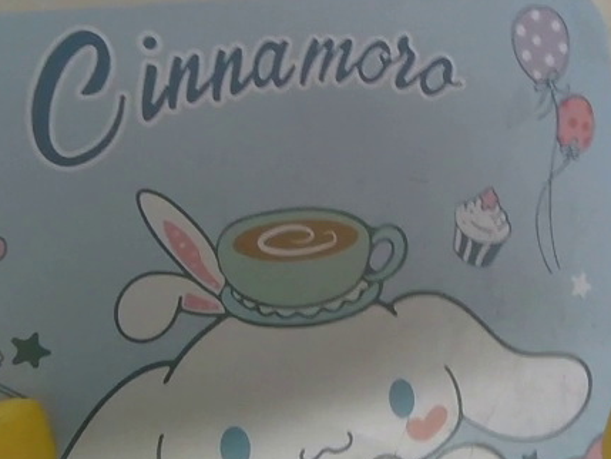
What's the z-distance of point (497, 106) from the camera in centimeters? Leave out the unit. 12
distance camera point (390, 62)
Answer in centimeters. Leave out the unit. 11
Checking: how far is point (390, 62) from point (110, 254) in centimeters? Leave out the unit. 6
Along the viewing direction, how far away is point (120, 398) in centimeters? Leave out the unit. 10
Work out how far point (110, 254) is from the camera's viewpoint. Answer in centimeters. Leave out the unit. 10
